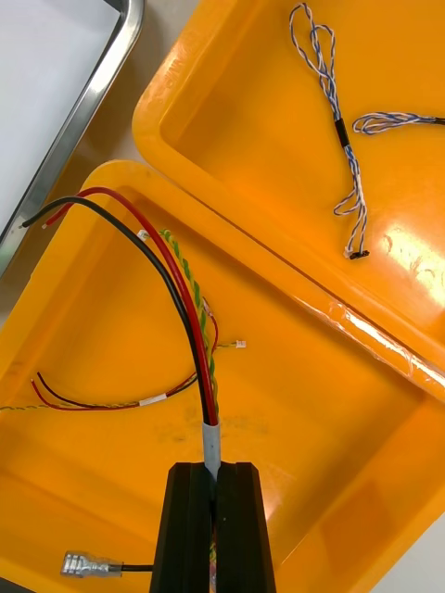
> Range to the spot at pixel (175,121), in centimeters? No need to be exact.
23 cm
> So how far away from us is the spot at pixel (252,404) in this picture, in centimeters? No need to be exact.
32 cm
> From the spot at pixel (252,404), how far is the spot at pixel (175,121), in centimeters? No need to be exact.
23 cm
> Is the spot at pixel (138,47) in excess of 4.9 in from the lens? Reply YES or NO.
YES
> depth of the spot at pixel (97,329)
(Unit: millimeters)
294 mm
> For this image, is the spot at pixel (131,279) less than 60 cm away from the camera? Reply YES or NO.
YES
